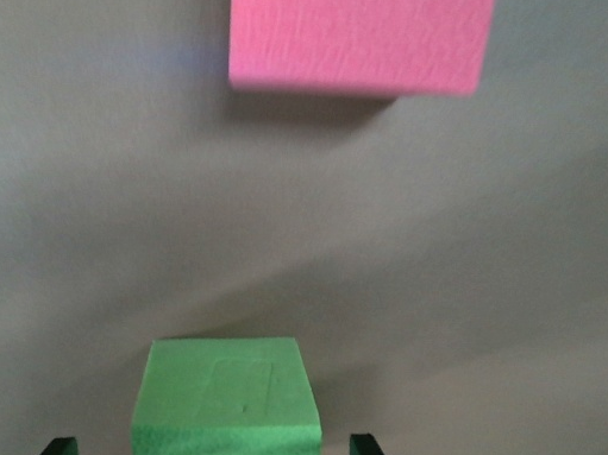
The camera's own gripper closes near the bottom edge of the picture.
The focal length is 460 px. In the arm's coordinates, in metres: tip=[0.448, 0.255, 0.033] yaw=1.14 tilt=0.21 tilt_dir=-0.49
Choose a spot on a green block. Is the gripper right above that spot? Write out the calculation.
Green block: at (227, 433)
Going straight down, the gripper lands at: (215, 441)
Error right in the picture ≈ 0.005 m
Error up in the picture ≈ 0.022 m
Picture right, in the arm's axes = (cos(yaw), sin(yaw)) = (cos(1.14), sin(1.14)) = (0.418, 0.909)
Picture up, in the arm's axes = (-sin(yaw), cos(yaw)) = (-0.909, 0.418)
Move = error right * picture right + error up * picture up = 0.005 * (0.418, 0.909) + 0.022 * (-0.909, 0.418) = (-0.018, 0.014) m
New position = tip + move = (0.448, 0.255) + (-0.018, 0.014) = (0.430, 0.269) m
Length of the move = sqrt((-0.018)^2 + 0.014^2) = 0.023 m
Lined up (within 0.02 m)? 0.023 >= 0.02, so no
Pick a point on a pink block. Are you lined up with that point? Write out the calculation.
Pink block: at (383, 40)
Going straight down, the gripper lands at: (215, 441)
Error right in the picture ≈ 0.043 m
Error up in the picture ≈ 0.125 m
Picture right, in the arm's axes = (cos(yaw), sin(yaw)) = (cos(1.14), sin(1.14)) = (0.418, 0.909)
Picture up, in the arm's axes = (-sin(yaw), cos(yaw)) = (-0.909, 0.418)
Move = error right * picture right + error up * picture up = 0.043 * (0.418, 0.909) + 0.125 * (-0.909, 0.418) = (-0.096, 0.091) m
New position = tip + move = (0.448, 0.255) + (-0.096, 0.091) = (0.352, 0.346) m
Length of the move = sqrt((-0.096)^2 + 0.091^2) = 0.132 m
Lined up (within 0.02 m)? 0.132 >= 0.02, so no
